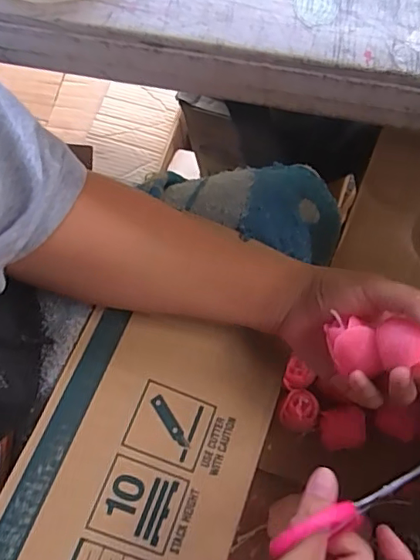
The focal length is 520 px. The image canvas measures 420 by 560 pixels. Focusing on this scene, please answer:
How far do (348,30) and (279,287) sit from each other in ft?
0.575

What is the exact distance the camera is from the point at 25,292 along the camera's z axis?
1.271 feet

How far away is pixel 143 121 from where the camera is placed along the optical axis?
85.9 centimetres

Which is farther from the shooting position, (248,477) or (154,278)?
(248,477)

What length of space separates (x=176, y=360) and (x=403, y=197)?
21.6 cm

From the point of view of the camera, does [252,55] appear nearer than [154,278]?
Yes

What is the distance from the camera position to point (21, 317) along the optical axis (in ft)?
1.244

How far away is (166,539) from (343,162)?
1.420 feet

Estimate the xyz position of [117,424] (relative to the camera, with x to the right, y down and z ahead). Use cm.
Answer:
(-6.1, 9.6, 38.5)

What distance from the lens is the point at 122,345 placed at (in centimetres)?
39.3

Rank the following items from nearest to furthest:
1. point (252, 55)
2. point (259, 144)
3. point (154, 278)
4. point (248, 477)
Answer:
point (252, 55), point (154, 278), point (248, 477), point (259, 144)

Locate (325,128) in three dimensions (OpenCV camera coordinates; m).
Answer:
(0.138, -0.182, 0.584)

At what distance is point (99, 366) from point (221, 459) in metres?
0.110

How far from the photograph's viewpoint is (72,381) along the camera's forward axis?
1.264 feet

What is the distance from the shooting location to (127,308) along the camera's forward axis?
38.2 cm

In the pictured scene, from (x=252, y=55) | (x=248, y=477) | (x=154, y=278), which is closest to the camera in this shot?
(x=252, y=55)

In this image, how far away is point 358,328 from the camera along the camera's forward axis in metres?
0.339

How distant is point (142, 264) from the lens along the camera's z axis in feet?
1.157

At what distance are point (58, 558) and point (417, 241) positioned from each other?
13.06 inches

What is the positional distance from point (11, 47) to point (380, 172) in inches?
10.81

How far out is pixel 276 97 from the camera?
0.306 m

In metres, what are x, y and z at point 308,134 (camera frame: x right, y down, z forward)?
(0.121, -0.180, 0.602)
